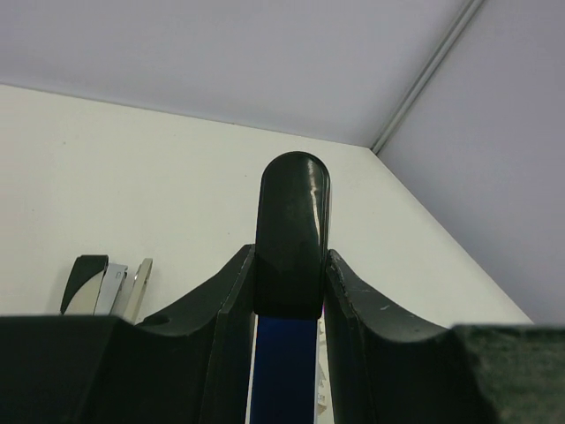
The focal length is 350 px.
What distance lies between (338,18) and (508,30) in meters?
0.365

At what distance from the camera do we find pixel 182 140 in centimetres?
55.9

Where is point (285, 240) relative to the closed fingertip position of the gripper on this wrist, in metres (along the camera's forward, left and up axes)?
(-0.021, 0.001, 0.009)

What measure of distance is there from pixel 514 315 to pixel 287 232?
25.69 inches

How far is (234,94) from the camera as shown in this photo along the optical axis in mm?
671

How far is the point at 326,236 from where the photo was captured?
13.0 cm

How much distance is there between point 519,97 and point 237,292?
80.5cm

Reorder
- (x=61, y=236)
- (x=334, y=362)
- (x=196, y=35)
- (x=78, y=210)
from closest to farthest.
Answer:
1. (x=334, y=362)
2. (x=61, y=236)
3. (x=78, y=210)
4. (x=196, y=35)

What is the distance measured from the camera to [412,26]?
28.97 inches

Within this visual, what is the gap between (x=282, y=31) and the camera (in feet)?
2.035

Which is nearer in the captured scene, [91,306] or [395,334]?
[395,334]

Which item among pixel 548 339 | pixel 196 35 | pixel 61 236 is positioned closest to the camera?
pixel 548 339

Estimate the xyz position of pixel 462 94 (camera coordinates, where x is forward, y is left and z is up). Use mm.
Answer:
(784, -401, 271)

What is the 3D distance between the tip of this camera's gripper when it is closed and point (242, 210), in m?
0.347

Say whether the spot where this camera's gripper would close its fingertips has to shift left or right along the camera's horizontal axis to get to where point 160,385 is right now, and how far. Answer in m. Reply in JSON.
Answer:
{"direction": "left", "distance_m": 0.020}

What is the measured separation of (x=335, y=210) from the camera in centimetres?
60.6

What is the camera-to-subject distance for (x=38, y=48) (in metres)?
0.482

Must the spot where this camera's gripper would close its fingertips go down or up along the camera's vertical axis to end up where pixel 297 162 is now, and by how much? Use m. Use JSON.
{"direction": "up", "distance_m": 0.038}

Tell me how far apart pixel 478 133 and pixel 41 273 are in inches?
32.12

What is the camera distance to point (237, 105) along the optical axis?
2.260 ft

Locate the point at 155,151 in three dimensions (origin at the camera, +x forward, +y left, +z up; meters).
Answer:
(0.506, 0.193, 0.090)

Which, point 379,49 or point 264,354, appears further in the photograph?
point 379,49

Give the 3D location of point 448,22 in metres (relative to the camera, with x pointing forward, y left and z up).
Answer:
(0.771, -0.366, 0.429)

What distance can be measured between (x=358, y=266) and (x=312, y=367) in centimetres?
40.7

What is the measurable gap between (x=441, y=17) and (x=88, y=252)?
2.707 feet

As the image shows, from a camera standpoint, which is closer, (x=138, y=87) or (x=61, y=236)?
(x=61, y=236)

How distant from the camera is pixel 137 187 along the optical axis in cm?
43.3
